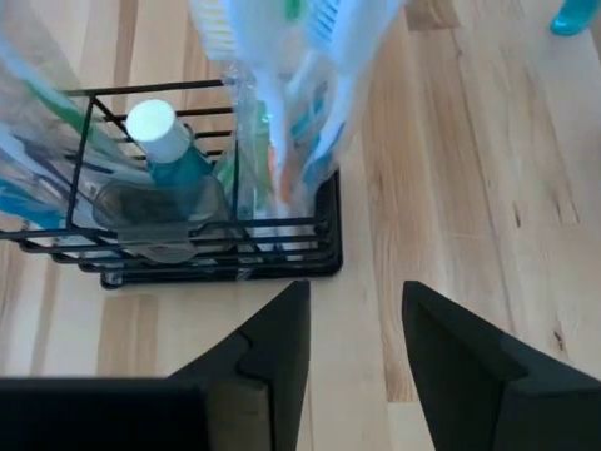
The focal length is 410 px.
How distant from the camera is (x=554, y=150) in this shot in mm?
263

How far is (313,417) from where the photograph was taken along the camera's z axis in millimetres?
230

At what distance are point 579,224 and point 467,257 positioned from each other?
7.3cm

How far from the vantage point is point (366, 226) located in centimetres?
26.3

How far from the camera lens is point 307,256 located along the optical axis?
0.229 meters

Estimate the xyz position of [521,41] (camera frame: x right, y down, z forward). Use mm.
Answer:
(164, -136, 293)

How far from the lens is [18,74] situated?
0.487 ft

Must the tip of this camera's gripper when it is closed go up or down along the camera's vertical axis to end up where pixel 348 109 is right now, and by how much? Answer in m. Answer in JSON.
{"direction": "up", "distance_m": 0.055}

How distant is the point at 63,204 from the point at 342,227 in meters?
0.155

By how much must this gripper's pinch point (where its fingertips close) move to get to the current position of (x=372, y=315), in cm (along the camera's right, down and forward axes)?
(2.8, 3.5, 13.6)

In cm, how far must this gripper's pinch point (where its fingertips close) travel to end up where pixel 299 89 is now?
6.7

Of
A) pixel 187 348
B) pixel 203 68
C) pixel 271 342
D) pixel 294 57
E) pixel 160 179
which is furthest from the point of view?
pixel 203 68

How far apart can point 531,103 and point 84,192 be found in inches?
11.12

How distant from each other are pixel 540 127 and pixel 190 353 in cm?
27.3

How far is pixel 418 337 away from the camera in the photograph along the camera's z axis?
3.46 inches

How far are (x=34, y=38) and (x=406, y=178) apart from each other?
0.209 metres

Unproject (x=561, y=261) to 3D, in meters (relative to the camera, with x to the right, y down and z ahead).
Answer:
(0.159, 0.022, 0.240)

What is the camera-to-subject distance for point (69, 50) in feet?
1.119

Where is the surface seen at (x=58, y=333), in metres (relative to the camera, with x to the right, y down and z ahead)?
(-0.154, 0.069, 0.265)

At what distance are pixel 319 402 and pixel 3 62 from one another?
21.3cm

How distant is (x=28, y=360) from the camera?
26.1 cm

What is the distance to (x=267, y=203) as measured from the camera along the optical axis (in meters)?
0.167

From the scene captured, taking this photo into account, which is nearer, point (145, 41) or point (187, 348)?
point (187, 348)

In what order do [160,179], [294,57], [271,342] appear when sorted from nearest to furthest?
1. [271,342]
2. [294,57]
3. [160,179]

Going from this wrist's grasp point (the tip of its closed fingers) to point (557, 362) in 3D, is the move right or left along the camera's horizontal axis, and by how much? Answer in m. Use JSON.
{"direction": "right", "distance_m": 0.025}

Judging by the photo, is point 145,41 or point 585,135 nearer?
point 585,135
